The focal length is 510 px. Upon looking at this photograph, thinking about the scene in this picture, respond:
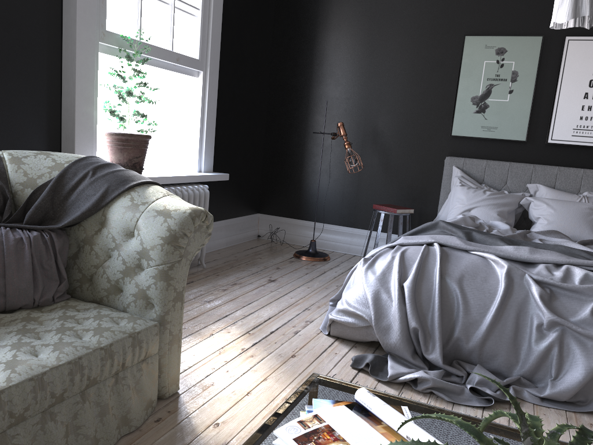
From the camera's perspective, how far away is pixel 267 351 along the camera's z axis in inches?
127

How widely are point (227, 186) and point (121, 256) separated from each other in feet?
11.7

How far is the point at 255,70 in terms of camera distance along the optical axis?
20.3 feet

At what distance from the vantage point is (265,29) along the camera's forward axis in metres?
6.26

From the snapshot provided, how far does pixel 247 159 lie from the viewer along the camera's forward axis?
6.34 meters

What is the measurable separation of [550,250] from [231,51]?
12.6 feet

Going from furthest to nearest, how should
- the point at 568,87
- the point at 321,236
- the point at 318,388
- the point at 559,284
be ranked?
the point at 321,236 → the point at 568,87 → the point at 559,284 → the point at 318,388

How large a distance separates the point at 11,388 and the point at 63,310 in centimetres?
65

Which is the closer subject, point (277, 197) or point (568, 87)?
point (568, 87)

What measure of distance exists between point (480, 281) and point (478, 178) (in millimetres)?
2586

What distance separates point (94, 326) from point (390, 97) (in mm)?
4663

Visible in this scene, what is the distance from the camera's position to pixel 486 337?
3.05 meters

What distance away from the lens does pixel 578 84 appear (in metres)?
5.15

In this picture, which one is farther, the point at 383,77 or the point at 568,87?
the point at 383,77

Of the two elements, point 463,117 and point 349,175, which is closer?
point 463,117

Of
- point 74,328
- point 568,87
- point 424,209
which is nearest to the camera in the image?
point 74,328

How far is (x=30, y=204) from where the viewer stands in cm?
255

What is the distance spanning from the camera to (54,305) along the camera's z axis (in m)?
2.42

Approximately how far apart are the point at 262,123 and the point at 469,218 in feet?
10.5

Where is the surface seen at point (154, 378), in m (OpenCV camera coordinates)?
(-0.67, 0.69, 2.43)

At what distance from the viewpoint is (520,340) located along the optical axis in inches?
120

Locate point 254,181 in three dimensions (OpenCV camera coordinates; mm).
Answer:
(-539, -664, 6593)

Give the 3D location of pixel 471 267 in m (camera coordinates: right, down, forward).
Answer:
(1.13, 0.22, 3.31)
